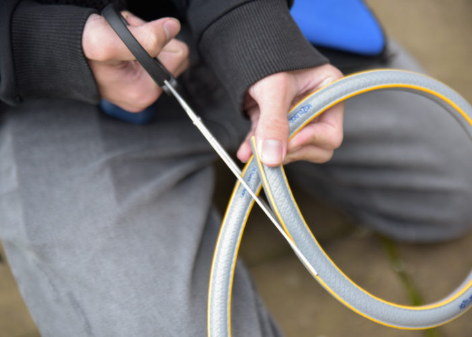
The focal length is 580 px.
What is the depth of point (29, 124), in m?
0.48
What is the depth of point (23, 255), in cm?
46.6
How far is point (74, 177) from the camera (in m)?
0.47
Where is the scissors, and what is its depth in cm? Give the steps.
Pixel: (194, 117)
Opposite edges: (105, 8), (313, 269)
Apparent size = √((313 - 105)² + (269 - 8)²) = 334 px
Actual size ≈ 23.8 cm
Depth = focal length · actual size / apparent size = 580 · 23.8 / 334 = 41.3 cm
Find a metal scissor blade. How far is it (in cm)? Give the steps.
Pixel: (234, 169)
Opposite edges: (165, 80), (316, 274)
Apparent size = √((316 - 165)² + (274 - 80)²) = 246 px
Actual size ≈ 17.7 cm
Depth = focal length · actual size / apparent size = 580 · 17.7 / 246 = 41.7 cm
